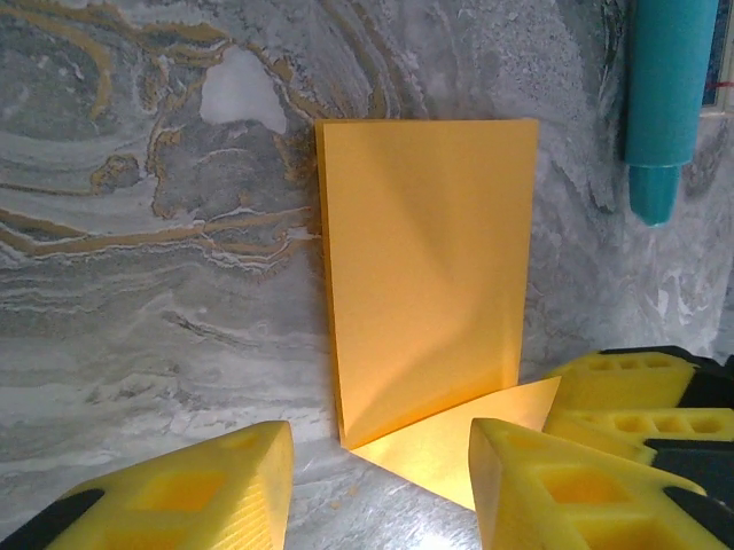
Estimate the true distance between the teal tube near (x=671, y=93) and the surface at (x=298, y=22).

around 200 millimeters

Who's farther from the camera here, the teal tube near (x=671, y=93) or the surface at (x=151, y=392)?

the teal tube near (x=671, y=93)

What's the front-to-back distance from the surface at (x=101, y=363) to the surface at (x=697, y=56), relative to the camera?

around 118 millimeters

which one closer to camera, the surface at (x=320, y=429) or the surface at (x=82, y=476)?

the surface at (x=82, y=476)

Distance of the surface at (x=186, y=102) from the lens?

around 96 millimeters

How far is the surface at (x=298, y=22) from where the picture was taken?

around 110 millimeters

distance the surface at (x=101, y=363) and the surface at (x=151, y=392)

around 13 millimeters

